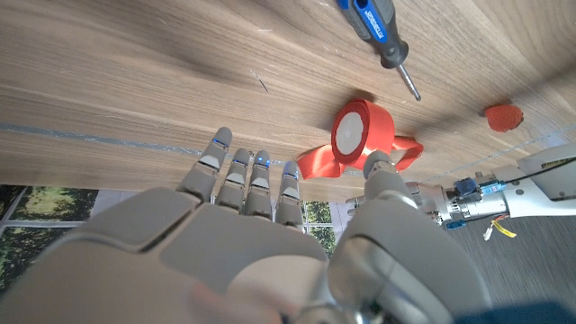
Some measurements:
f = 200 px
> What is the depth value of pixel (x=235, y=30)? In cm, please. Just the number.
19.4
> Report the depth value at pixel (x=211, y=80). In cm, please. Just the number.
24.2
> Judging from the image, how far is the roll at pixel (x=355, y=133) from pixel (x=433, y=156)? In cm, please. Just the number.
35.5
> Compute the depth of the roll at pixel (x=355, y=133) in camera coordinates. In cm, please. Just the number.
28.4
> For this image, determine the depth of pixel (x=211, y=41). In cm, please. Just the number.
20.2
